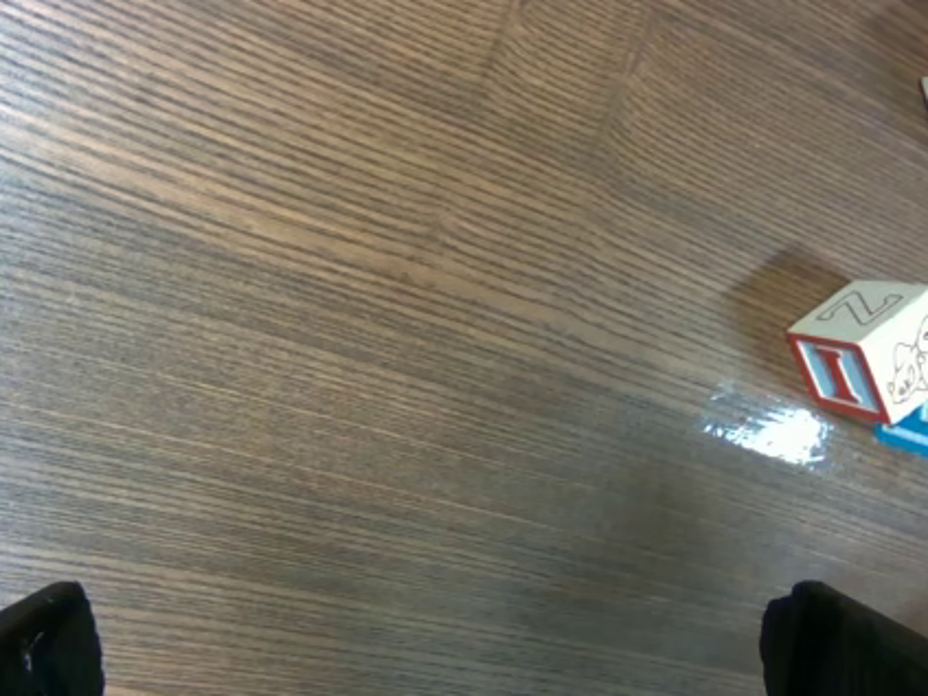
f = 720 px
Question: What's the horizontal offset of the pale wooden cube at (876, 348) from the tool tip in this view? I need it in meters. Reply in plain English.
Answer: The lateral offset of the pale wooden cube at (876, 348) from the gripper fingertips is 0.121 metres right.

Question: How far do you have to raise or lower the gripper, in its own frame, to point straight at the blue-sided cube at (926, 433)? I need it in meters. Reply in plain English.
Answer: In the gripper's own frame, the vertical correction needed to align with the blue-sided cube at (926, 433) is 0.042 metres down.

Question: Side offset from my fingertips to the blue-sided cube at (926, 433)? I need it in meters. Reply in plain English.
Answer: To be in line with the blue-sided cube at (926, 433), the fingertips should slide 0.150 metres right.

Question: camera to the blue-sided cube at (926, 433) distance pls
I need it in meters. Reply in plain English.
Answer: From the viewpoint of this photo, the blue-sided cube at (926, 433) is 0.218 metres away.

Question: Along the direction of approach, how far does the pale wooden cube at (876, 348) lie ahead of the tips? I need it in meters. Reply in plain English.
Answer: The along-axis distance from the fingertips to the pale wooden cube at (876, 348) works out to 0.109 metres.

